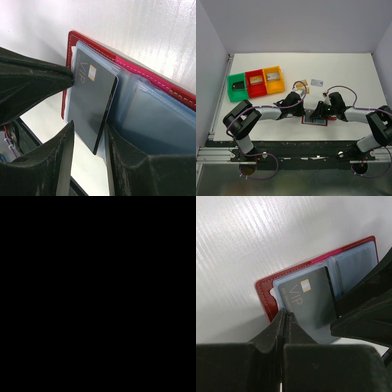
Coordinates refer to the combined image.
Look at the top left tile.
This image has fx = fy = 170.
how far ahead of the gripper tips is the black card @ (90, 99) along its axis 16 millimeters
